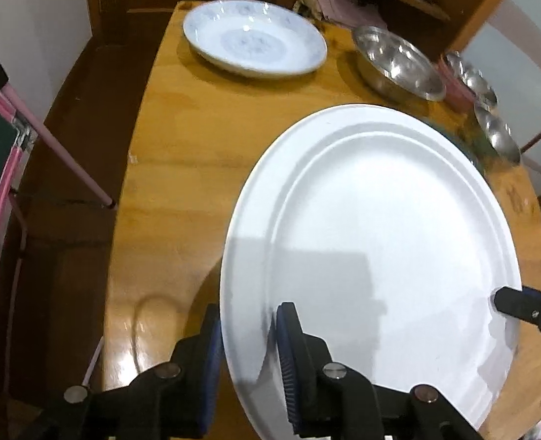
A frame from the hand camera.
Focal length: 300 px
Let me know the depth of the table located at (188, 178). Report lengths in centimeters. Just the number.
Answer:
25.0
Let me know the depth of the large white plate located at (370, 258). Report lengths in centimeters. Just the number.
Answer:
16.0
Let me know the depth of the surface at (386, 20). Report lengths in centimeters. Just the number.
Answer:
91.6
Let me know the depth of the blue-patterned plate located at (254, 37). Report lengths in centimeters. Just the number.
Answer:
34.9
